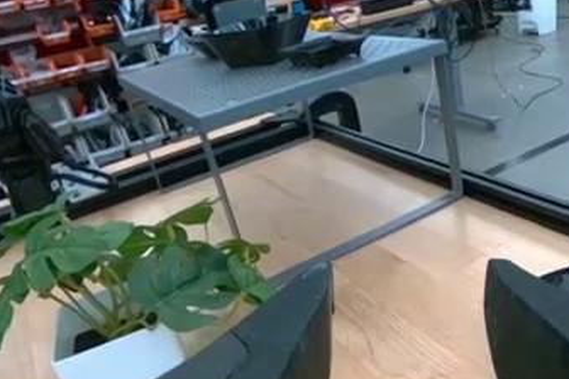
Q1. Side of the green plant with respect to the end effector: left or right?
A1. Left.

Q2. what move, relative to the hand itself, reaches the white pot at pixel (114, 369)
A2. 15.2 cm to the left, 16.0 cm down, 17.1 cm forward.

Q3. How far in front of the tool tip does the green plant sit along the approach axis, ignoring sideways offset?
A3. About 16.9 cm.

